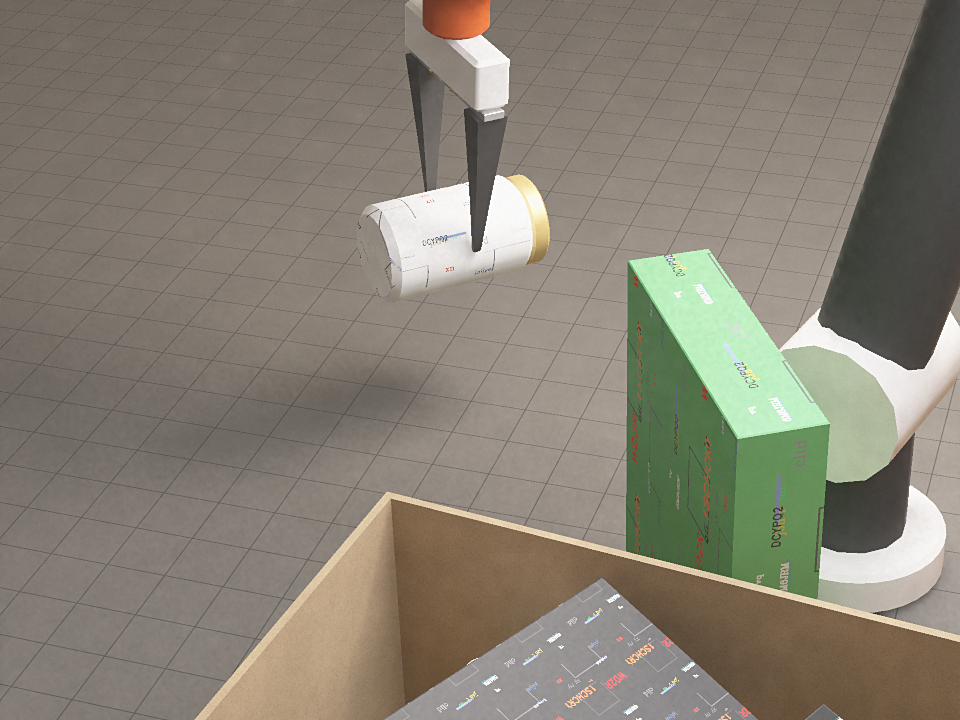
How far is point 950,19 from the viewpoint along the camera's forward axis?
3.971ft

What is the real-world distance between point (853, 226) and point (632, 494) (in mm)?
234

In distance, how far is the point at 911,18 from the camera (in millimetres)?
2361

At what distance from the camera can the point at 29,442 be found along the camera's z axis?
1.67 meters

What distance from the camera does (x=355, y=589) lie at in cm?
119.1

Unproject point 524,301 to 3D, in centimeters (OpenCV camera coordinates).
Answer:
(4.0, -5.3, 183.8)

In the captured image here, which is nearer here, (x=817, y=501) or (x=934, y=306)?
(x=817, y=501)

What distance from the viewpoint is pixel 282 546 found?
1.54 meters

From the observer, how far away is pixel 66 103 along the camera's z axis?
2.24m

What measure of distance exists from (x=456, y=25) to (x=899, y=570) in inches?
19.70

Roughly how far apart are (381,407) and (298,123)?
0.57 meters

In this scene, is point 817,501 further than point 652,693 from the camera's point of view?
Yes

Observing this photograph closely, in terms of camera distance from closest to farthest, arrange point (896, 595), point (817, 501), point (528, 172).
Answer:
point (817, 501)
point (896, 595)
point (528, 172)

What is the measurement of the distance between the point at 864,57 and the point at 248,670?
1.41 m

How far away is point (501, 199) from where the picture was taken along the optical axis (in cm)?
155.6

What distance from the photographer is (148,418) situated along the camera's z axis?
169.4 cm

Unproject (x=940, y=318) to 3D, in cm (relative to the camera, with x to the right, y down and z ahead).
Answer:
(30.7, -2.8, 134.8)
